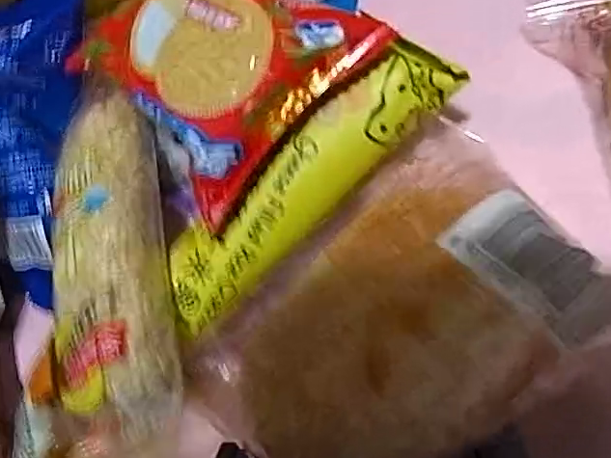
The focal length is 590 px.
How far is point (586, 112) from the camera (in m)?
0.143
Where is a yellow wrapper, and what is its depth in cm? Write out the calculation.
Position in the image: (345, 140)
Opposite edges: (274, 154), (331, 213)
Size in the image = sqrt((331 - 274)^2 + (213 - 154)^2) = 82 px
Actual size: about 1.9 cm
Depth = focal length * actual size / size in the image = 590 * 1.9 / 82 = 13.7 cm
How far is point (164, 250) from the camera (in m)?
0.145
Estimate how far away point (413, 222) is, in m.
0.118
